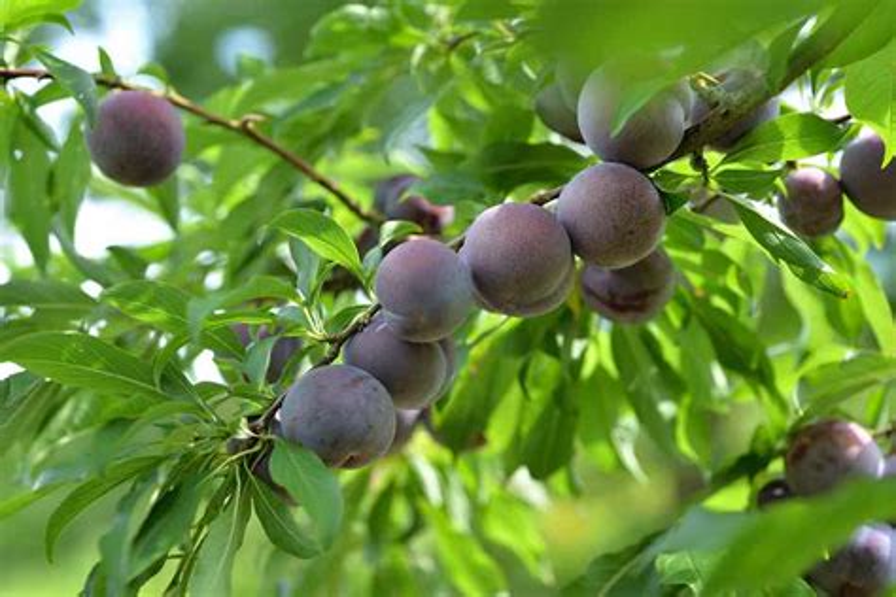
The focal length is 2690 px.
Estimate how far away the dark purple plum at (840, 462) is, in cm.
123.6
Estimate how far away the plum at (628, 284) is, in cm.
121.0
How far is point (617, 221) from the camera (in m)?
1.070
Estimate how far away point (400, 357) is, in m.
1.104
